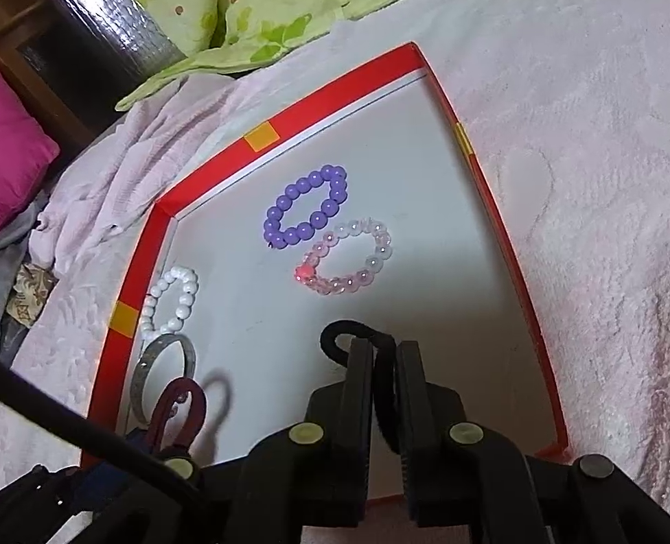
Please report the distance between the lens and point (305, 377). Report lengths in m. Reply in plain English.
From the lens, point (305, 377) is about 0.187 meters away.

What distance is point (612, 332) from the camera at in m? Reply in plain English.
From the viewpoint of this photo, point (612, 332) is 0.127 meters away.

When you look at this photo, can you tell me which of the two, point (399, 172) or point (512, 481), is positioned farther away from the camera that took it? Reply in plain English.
Comparing point (399, 172) with point (512, 481), the object at greater depth is point (399, 172).

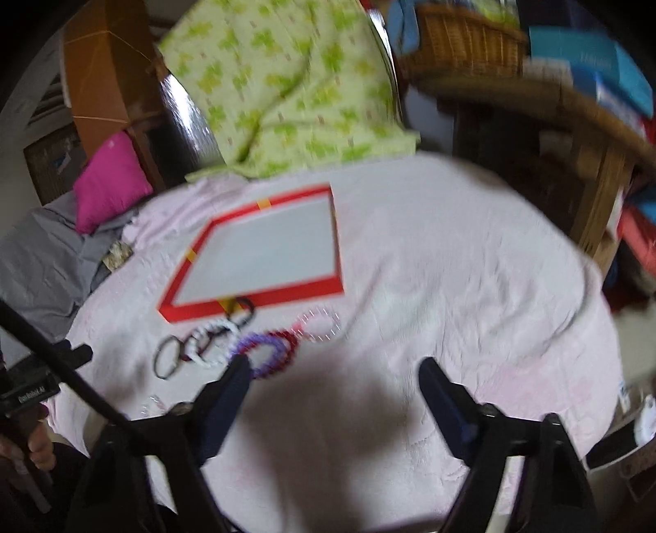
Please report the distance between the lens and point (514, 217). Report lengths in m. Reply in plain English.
From the lens, point (514, 217) is about 0.319 meters away.

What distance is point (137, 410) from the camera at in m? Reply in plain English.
From the viewpoint of this photo, point (137, 410) is 0.217 meters away.

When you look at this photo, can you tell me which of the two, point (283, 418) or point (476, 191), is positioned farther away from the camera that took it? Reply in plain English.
Comparing point (283, 418) with point (476, 191), the object at greater depth is point (476, 191).

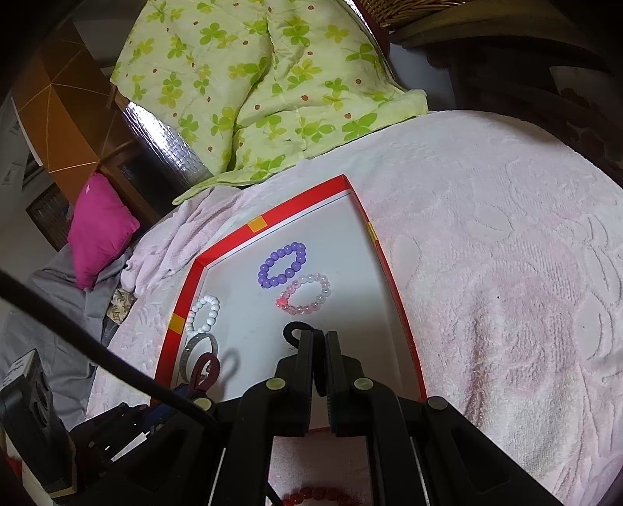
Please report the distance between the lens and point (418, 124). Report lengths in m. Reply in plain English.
From the lens, point (418, 124) is about 0.384 meters away.

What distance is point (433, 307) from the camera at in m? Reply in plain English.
From the viewpoint of this photo, point (433, 307) is 0.158 meters away.

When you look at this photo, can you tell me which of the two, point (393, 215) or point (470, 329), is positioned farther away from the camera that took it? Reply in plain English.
Comparing point (393, 215) with point (470, 329), the object at greater depth is point (393, 215).

